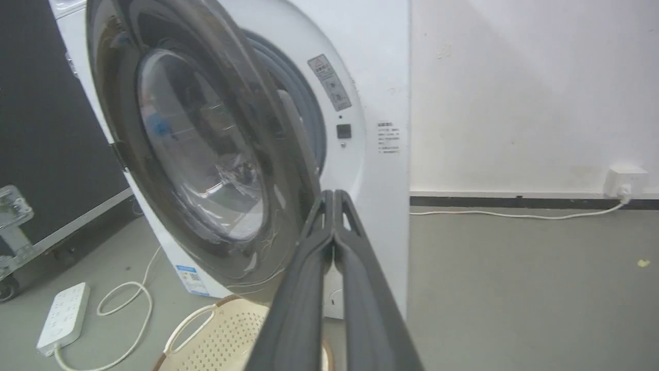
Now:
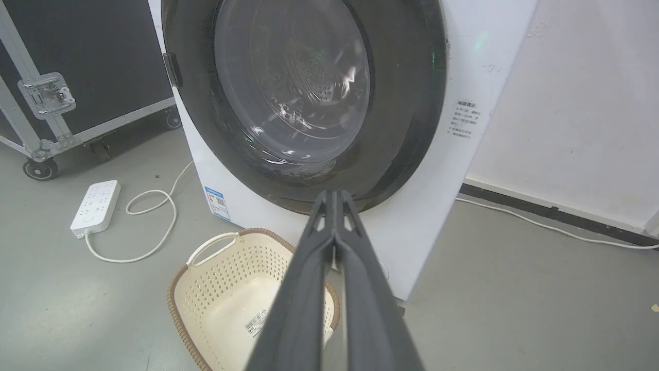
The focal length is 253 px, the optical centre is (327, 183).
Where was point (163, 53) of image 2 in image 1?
[111, 144]
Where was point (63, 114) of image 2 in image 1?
[20, 226]
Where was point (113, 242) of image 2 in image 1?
[87, 351]
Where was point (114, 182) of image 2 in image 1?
[82, 285]
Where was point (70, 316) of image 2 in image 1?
out of view
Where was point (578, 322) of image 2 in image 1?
[577, 299]
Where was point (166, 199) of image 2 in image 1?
[139, 289]
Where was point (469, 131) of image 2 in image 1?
[396, 146]
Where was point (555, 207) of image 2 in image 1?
[519, 196]
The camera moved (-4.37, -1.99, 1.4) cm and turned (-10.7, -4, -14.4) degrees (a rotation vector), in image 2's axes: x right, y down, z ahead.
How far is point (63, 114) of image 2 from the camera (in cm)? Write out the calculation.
Match in image 1: (20, 226)
Lens distortion: too large to triangulate
Estimated depth ≈ 82.1 cm
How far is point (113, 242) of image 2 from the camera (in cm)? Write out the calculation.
Match in image 1: (87, 351)
Lens distortion: too large to triangulate
Estimated depth ≈ 72.0 cm
